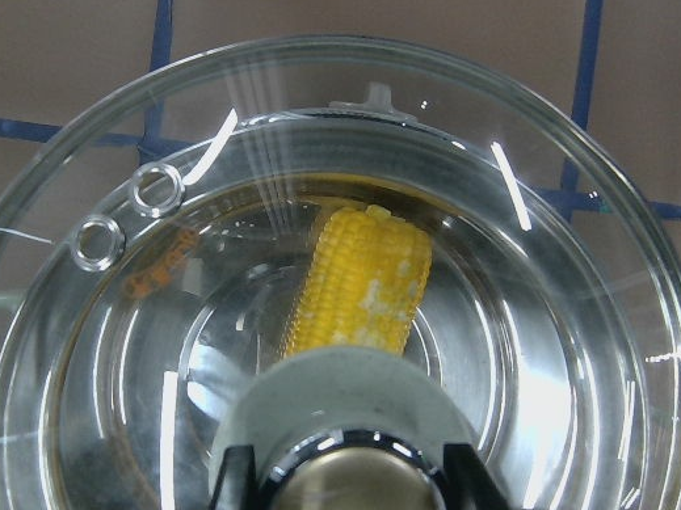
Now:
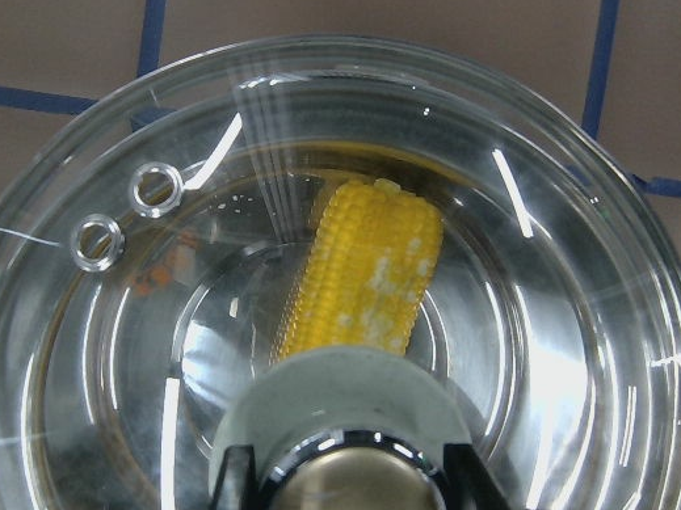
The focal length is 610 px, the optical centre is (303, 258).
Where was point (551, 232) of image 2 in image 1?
[531, 255]
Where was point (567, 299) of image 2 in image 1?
[549, 317]
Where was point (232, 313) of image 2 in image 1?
[234, 333]
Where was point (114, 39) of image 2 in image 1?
[123, 76]
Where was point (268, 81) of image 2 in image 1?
[265, 118]
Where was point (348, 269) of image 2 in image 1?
[342, 290]
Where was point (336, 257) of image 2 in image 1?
[331, 279]
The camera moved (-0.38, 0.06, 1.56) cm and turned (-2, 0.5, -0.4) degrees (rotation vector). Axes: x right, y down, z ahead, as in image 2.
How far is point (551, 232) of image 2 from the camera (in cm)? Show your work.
In image 1: (531, 255)
Lens distortion: small
With the camera's turn undone = (531, 255) rotated by (2, -0.5, 0.4) degrees = (525, 235)
Parallax in x = 525 - 551 = -26 px
Pixels from centre = 525 - 303 = 222 px
Depth = (focal length · move right - pixels from centre · move ahead) / parallax = (610 · (-0.38) - 222 · 1.56) / (-26) = (-231.8 - 346.32) / (-26) = -578.12 / (-26) = 22.2 cm
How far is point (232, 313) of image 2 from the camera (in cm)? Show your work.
In image 1: (234, 333)
Lens distortion: small
With the camera's turn undone = (234, 333) rotated by (2, -0.5, 0.4) degrees = (228, 311)
Parallax in x = 228 - 232 = -4 px, too small to triangulate
Depth by eye ≈ 28.1 cm
